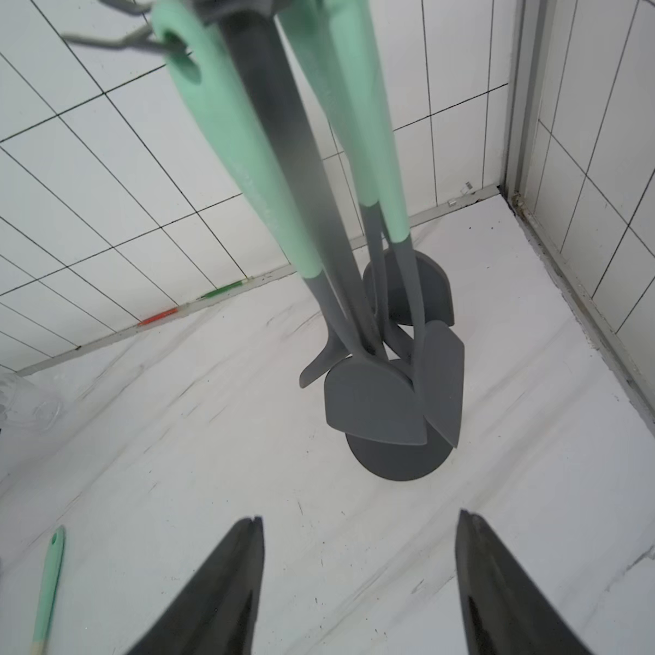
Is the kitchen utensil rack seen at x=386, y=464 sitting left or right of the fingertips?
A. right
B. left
A. right
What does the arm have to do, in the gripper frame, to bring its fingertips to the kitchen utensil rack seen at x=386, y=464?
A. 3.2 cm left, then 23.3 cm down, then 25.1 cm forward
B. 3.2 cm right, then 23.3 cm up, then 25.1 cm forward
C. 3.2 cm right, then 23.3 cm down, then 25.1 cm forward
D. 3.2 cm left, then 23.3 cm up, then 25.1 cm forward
C. 3.2 cm right, then 23.3 cm down, then 25.1 cm forward
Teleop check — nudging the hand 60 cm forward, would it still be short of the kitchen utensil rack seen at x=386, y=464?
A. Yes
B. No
B. No
